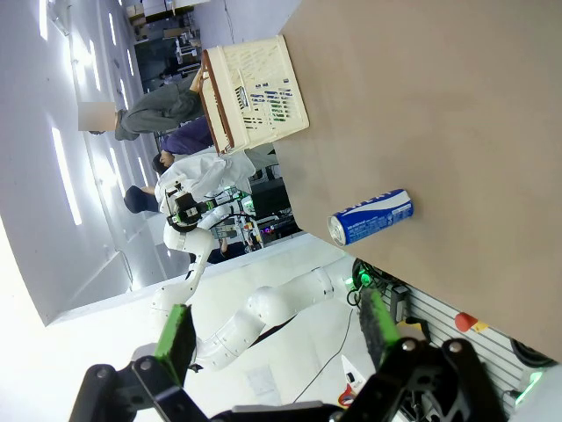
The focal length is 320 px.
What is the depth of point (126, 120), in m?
1.676
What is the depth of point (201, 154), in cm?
200.3
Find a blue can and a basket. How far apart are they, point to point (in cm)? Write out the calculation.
Blue can: pixel (375, 214), depth: about 46.2 cm
Basket: pixel (250, 94), depth: about 71.0 cm
Offset across the image: about 36.0 cm
Depth offset = 71.0 - 46.2 = 24.8 cm
Distance = sqrt(offset across the image^2 + depth offset^2) = sqrt(36.0^2 + 24.8^2) = 43.7 cm
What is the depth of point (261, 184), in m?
3.517
